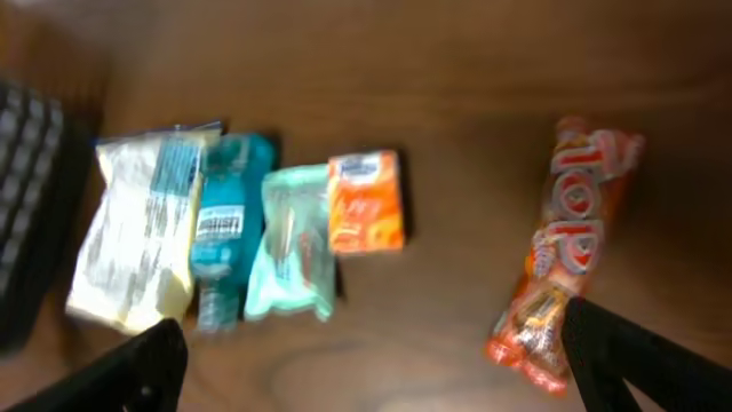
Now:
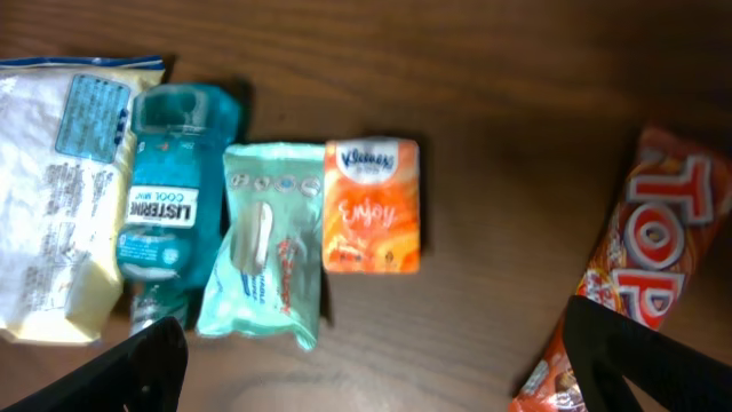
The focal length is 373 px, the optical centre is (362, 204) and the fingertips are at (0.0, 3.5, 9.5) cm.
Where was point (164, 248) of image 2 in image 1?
[221, 249]
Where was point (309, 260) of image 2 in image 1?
[324, 249]
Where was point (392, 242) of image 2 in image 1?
[380, 223]
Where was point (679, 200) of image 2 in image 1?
[591, 165]
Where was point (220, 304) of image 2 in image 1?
[260, 287]
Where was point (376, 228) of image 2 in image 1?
[368, 214]
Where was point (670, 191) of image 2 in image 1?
[584, 159]
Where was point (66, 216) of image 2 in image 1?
[157, 236]
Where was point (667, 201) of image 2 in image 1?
[582, 167]
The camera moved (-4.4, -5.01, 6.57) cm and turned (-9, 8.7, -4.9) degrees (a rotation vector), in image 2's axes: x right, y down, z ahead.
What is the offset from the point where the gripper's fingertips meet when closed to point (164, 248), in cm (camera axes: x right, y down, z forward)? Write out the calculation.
Same point in image 1: (221, 249)
Lens distortion: small
Corrected for the turn = (221, 249) rotated by (9, -8.7, 4.9) degrees = (151, 176)
Parallax in y = 176 - 248 = -72 px
Pixels from centre = 176 - 204 = -28 px
Depth = (focal length * move down - pixels from centre * move ahead) / parallax = (373 * (-5.01) - (-28) * 6.57) / (-72) = (-1868.73 - (-183.96)) / (-72) = -1684.77 / (-72) = 23.4 cm
Right of the camera = (x - centre x) * depth / focal length = (164 - 362) * 23.4 / 373 = -12.4 cm
Down from the camera = (y - centre y) * depth / focal length = (248 - 204) * 23.4 / 373 = 2.8 cm
Offset = (right, down, depth) - fingertips = (-12.4, 2.8, 23.4) - (0.0, 3.5, 9.5) = (-12.4, -0.7, 13.9) cm
Between the fingers? no
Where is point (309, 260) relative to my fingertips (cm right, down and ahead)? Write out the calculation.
Same point in image 1: (324, 249)
Lens distortion: small
Corrected for the turn = (324, 249) rotated by (9, -8.7, 4.9) degrees = (264, 185)
Parallax in y = 185 - 260 = -75 px
Pixels from centre = 185 - 204 = -19 px
Depth = (focal length * move down - pixels from centre * move ahead) / parallax = (373 * (-5.01) - (-19) * 6.57) / (-75) = (-1868.73 - (-124.83)) / (-75) = -1743.9 / (-75) = 23.3 cm
Right of the camera = (x - centre x) * depth / focal length = (309 - 362) * 23.3 / 373 = -3.3 cm
Down from the camera = (y - centre y) * depth / focal length = (260 - 204) * 23.3 / 373 = 3.5 cm
Offset = (right, down, depth) - fingertips = (-3.3, 3.5, 23.3) - (0.0, 3.5, 9.5) = (-3.3, 0.0, 13.8) cm
Between the fingers? no
